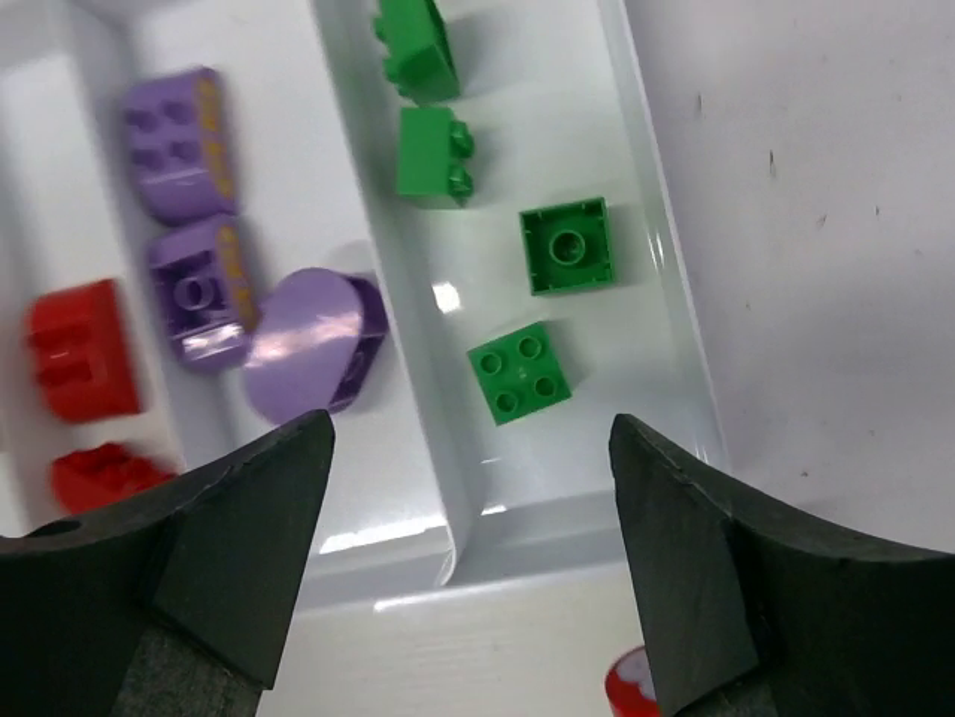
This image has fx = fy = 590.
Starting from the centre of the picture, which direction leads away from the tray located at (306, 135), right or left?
right
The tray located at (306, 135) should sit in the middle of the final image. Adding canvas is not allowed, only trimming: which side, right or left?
right
